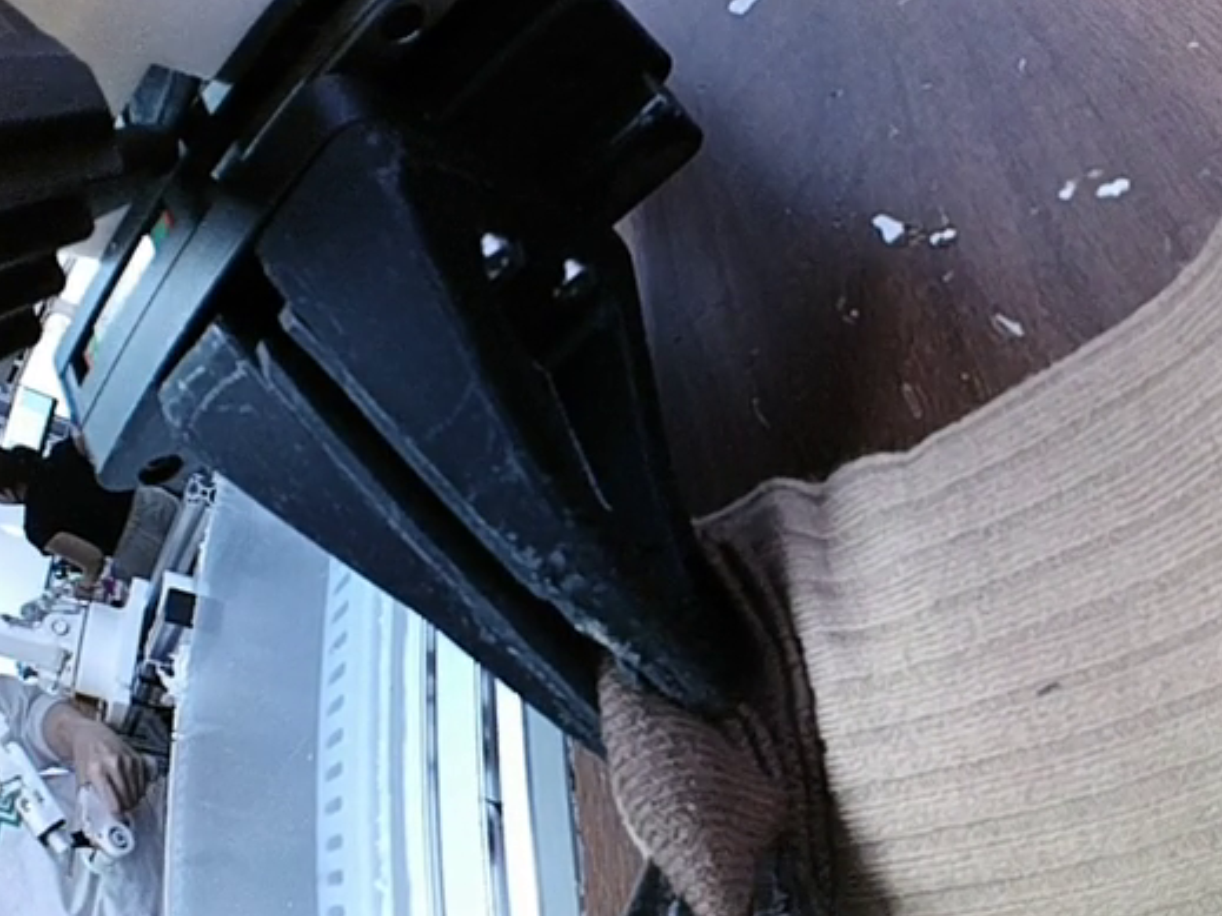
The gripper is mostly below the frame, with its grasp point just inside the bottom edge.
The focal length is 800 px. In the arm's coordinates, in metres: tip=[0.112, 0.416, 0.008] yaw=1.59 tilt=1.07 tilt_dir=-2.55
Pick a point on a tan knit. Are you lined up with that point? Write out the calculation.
Tan knit: pixel (1126, 634)
Going straight down, the gripper lands at: (770, 882)
Error right in the image ≈ 0.051 m
Error up in the image ≈ 0.026 m
Image right, in the arm's axes = (cos(yaw), sin(yaw)) = (cos(1.59), sin(1.59)) = (-0.019, 1.000)
Image up, in the arm's axes = (-sin(yaw), cos(yaw)) = (-1.000, -0.019)
Move = error right × image right + error up × image up = 0.051 × (-0.019, 1.000) + 0.026 × (-1.000, -0.019) = (-0.027, 0.051) m
New position = tip + move = (0.112, 0.416) + (-0.027, 0.051) = (0.085, 0.467) m
Distance to move = √((-0.027)² + 0.051²) = 0.058 m
Lined up (within 0.02 m)? 0.058 ≥ 0.02, so no
